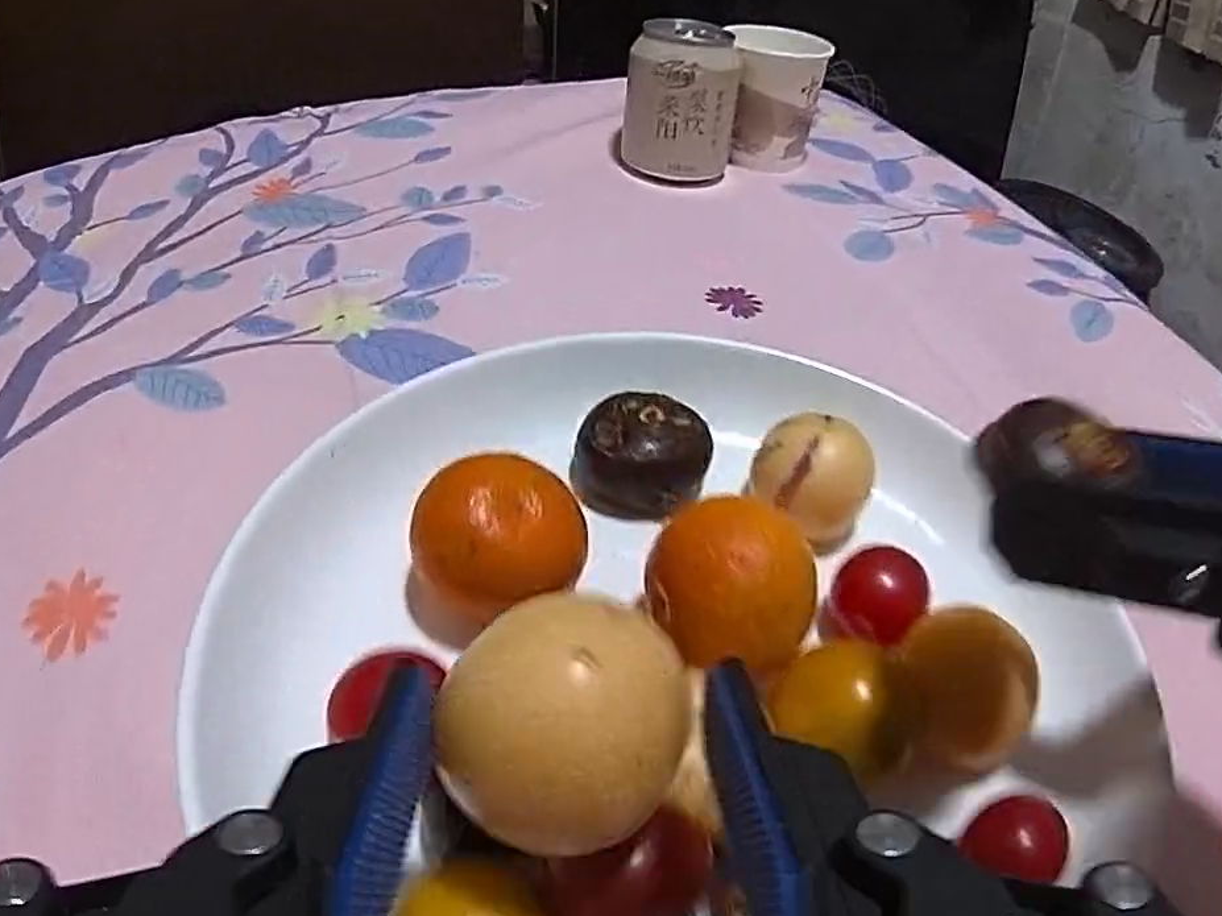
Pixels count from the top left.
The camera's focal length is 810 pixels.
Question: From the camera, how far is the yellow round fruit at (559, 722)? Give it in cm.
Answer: Close to 10.4cm.

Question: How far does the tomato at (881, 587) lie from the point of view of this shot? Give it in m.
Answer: Close to 0.209m.

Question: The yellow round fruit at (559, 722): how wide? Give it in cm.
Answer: 3.5cm wide.

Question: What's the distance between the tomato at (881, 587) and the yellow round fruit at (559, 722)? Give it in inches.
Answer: About 5.4in, straight-line.

